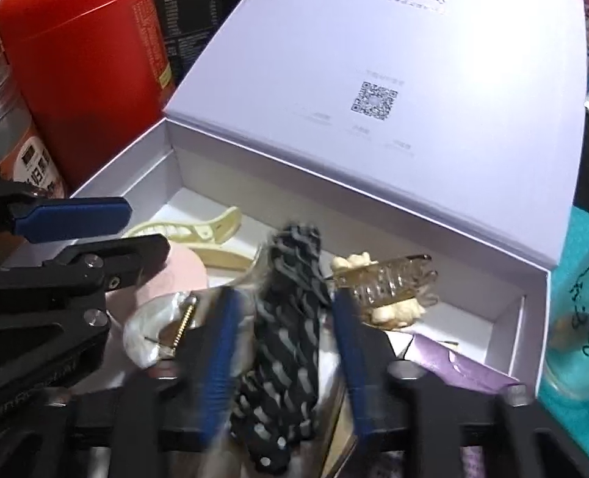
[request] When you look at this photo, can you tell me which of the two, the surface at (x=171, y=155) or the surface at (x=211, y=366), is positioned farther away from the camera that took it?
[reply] The surface at (x=171, y=155).
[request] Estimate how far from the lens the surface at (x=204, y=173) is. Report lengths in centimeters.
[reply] 21.5cm.
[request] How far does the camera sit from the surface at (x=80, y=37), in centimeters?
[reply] 14.9cm.
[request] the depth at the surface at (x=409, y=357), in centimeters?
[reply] 12.1cm.
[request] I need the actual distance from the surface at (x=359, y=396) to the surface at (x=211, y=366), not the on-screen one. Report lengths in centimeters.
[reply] 3.5cm.
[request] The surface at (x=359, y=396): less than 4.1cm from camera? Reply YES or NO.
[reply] NO.
